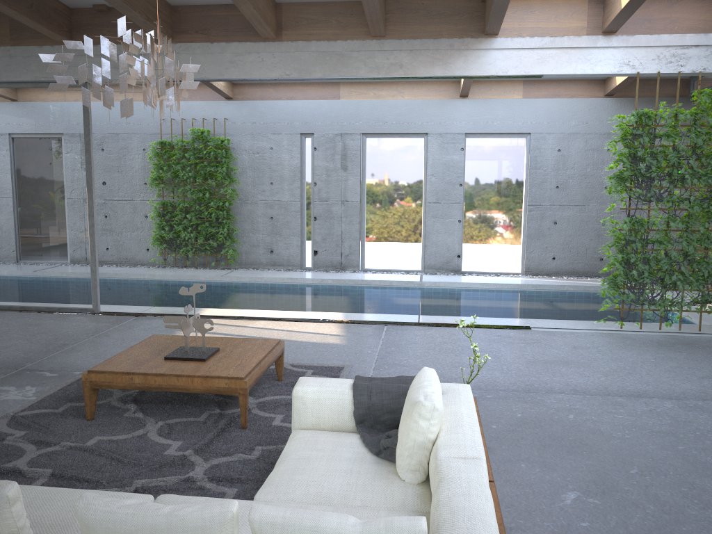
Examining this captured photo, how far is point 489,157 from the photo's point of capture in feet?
35.5

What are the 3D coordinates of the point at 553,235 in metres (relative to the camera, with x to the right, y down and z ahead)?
(3.46, -0.55, 10.78)

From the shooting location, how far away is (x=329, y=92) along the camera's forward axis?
11.0 m

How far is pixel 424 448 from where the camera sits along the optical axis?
104 inches

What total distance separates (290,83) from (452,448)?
960cm

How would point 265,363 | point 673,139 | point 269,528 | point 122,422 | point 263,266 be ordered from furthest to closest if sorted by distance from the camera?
point 263,266
point 673,139
point 265,363
point 122,422
point 269,528

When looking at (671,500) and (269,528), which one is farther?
(671,500)

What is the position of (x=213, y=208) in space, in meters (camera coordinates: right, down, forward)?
(-2.59, -1.06, 11.21)

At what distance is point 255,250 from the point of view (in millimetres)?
11447

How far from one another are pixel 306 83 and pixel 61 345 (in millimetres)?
6773

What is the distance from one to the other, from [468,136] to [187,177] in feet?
16.9

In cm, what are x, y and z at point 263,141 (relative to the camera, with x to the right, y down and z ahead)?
(-167, -227, 1117)

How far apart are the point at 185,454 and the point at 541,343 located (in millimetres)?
3959

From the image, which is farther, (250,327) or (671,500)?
(250,327)

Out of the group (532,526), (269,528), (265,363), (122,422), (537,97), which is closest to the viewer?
(269,528)

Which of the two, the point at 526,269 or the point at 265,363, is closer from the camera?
the point at 265,363

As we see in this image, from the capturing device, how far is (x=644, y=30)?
6242 millimetres

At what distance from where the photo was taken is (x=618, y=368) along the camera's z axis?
5.41m

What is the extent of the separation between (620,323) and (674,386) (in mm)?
1742

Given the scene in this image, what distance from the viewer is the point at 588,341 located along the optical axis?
249 inches

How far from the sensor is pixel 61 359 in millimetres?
5519

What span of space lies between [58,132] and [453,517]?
22.9 feet

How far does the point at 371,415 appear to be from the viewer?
3193 mm
